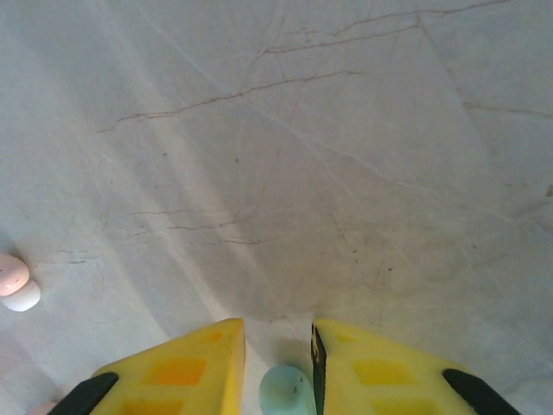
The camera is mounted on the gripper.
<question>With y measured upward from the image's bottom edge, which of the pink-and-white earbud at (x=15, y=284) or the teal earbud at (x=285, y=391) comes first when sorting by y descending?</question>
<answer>The pink-and-white earbud</answer>
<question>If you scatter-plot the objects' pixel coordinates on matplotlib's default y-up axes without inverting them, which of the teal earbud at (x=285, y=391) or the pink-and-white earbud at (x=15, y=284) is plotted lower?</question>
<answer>The pink-and-white earbud</answer>
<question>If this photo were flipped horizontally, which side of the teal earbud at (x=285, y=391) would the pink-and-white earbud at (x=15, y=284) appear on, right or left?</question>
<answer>Right</answer>
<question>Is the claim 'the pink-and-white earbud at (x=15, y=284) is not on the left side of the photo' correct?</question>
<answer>No</answer>
